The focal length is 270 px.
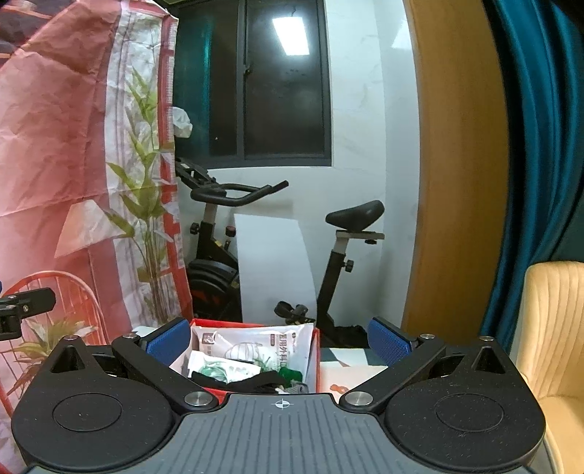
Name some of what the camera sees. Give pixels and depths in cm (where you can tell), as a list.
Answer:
- yellow chair (551, 346)
- exercise bike (206, 242): 122.0 cm
- green-printed packet (223, 368): 53.5 cm
- red box (317, 361): 51.3 cm
- dark strap (252, 383): 47.9 cm

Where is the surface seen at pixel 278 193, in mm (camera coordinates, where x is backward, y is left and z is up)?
(-1390, 7, 323)

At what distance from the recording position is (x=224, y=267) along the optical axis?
1.23 meters

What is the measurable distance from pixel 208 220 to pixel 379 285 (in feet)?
3.07

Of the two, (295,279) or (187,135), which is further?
(187,135)

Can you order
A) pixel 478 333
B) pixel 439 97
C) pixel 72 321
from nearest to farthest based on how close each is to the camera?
pixel 72 321
pixel 439 97
pixel 478 333

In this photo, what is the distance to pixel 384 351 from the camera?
10.6 cm

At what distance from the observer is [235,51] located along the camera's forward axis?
133.9cm

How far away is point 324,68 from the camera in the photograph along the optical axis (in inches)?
49.70

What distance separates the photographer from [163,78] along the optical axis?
2.734 ft

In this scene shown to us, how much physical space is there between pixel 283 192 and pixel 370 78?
0.78m

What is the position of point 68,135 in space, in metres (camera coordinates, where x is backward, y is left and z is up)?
(-0.479, 0.528, 0.303)

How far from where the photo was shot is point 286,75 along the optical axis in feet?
4.38

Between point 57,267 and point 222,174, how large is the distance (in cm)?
106.8

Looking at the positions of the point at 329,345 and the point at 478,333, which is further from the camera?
the point at 329,345

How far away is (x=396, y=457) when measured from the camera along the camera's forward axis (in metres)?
0.04

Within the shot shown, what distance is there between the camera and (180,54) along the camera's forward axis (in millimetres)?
1422

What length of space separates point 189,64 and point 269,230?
131.7 centimetres
